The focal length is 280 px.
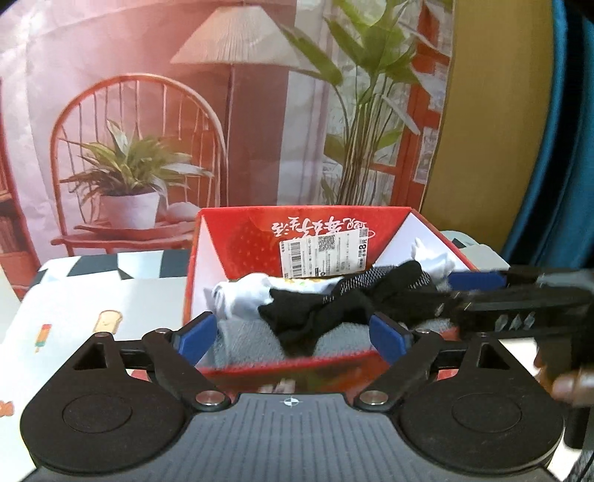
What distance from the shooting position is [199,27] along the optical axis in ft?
1.201

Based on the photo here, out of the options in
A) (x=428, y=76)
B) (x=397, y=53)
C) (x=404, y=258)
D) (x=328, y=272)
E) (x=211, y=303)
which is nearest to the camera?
(x=211, y=303)

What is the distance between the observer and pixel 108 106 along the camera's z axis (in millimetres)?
402

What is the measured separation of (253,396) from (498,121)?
0.787 m

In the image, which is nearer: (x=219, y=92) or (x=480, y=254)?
(x=219, y=92)

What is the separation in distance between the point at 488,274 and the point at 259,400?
243 mm

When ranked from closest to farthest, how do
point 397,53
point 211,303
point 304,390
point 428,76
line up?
point 304,390 < point 211,303 < point 397,53 < point 428,76

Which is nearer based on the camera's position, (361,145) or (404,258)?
(404,258)

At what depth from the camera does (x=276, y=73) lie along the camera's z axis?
1.498 ft

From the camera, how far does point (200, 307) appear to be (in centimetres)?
22.5

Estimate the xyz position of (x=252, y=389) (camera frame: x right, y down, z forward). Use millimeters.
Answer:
(-26, 92, 168)

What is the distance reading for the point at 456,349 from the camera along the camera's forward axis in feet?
0.263

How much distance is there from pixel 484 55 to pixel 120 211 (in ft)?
3.133

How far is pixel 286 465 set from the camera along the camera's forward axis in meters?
0.040

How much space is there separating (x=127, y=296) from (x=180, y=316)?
0.102 metres

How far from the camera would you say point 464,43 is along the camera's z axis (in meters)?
0.441

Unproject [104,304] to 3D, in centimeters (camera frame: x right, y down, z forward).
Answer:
(-28.2, 8.1, 34.4)

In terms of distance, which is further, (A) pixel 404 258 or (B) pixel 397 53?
(B) pixel 397 53

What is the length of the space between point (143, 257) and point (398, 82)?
0.642 metres

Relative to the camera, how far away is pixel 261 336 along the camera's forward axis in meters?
0.209

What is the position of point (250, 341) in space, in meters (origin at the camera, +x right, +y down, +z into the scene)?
(-0.032, 0.069, 0.204)

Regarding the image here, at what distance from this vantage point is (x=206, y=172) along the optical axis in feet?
1.783

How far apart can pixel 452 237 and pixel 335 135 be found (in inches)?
15.40
